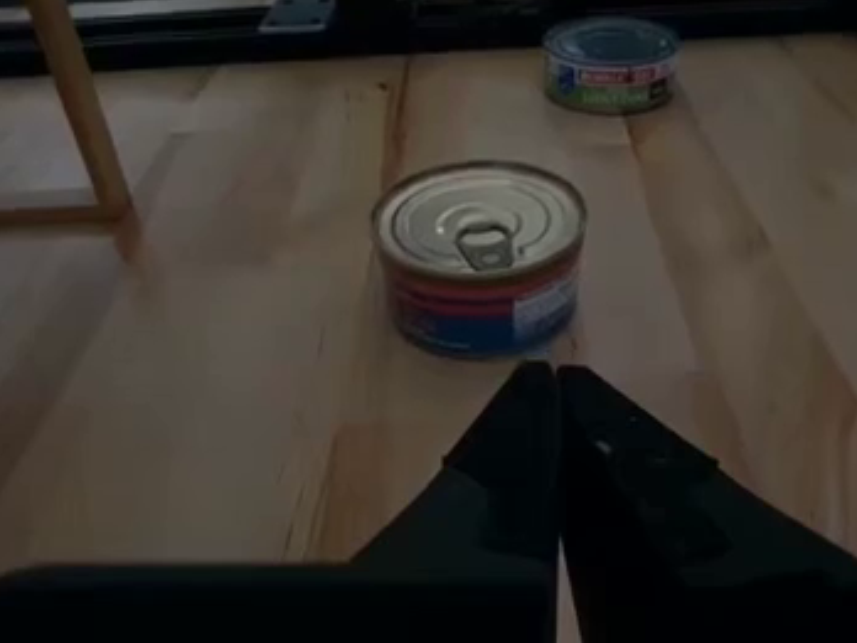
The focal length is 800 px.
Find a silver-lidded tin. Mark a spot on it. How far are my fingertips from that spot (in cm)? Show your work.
Where the fingertips would meet: at (567, 408), depth ≈ 11.0 cm
Silver-lidded tin: at (478, 222), depth ≈ 30.9 cm
Ahead = object depth - fingertip depth = 30.9 - 11.0 = 19.9 cm
Right of the fingertips ≈ -1.6 cm
Down from the fingertips ≈ -3.7 cm
Total distance = √(ahead² + right² + down²) = √(19.9² + (-1.6)² + (-3.7)²) = 20.3 cm
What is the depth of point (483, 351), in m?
0.307
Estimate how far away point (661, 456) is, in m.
0.078
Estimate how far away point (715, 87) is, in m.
0.517
